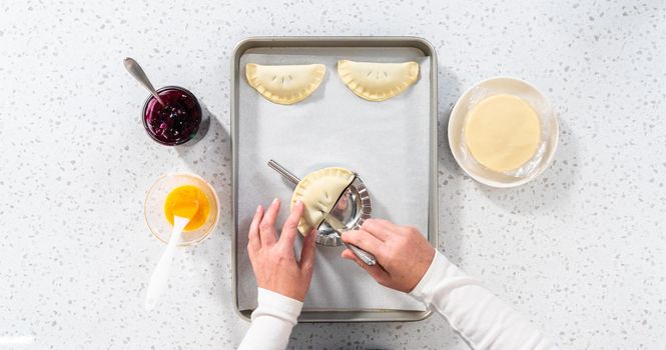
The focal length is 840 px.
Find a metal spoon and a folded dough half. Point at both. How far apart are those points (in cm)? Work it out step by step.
Metal spoon: at (141, 77), depth ≈ 123.9 cm
Folded dough half: at (284, 81), depth ≈ 132.9 cm
Difference in the image plane ≈ 20.6 cm
Depth difference = 132.9 - 123.9 = 9.0 cm
Total distance = √(difference in the image plane² + depth difference²) = √(20.6² + 9.0²) = 22.5 cm
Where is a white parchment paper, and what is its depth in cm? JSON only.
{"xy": [338, 144], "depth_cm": 134.1}
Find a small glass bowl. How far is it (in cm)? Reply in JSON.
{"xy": [158, 208], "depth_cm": 133.2}
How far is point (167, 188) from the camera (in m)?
1.34
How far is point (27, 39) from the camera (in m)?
1.37
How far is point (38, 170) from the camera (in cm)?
137.0
